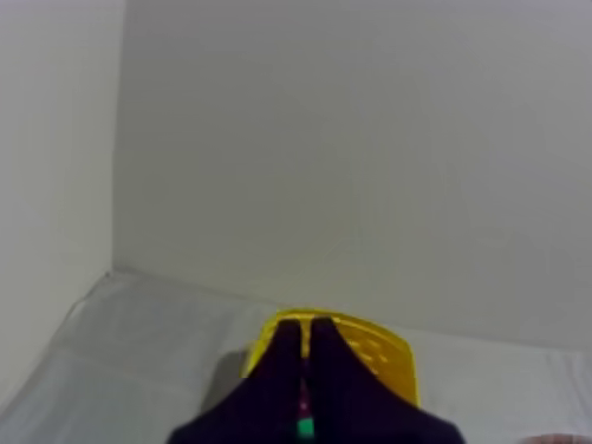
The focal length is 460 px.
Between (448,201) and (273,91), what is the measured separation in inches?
11.76

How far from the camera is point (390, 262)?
698 millimetres

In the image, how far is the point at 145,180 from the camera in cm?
70.2

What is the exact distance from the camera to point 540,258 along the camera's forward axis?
661 millimetres

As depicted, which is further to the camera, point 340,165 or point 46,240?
point 340,165

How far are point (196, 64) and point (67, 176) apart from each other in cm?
24.2

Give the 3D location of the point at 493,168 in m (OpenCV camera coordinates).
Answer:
(0.287, -0.079, 0.621)

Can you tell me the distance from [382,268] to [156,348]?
0.36m

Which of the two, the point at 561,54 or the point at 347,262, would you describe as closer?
the point at 561,54

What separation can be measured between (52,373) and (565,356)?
0.84 m

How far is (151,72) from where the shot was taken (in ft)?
2.08

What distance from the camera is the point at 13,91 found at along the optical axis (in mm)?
397

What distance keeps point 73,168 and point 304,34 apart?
0.36m

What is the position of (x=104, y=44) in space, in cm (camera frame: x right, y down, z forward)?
(-26.6, -24.8, 56.2)

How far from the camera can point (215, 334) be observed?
26.15 inches

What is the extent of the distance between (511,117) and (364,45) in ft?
0.76

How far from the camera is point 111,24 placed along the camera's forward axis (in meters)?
0.56

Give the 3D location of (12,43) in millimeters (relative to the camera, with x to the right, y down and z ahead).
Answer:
(-288, -183, 373)

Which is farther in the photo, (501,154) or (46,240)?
(501,154)

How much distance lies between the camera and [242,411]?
2.82 inches

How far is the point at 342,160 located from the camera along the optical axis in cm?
64.8
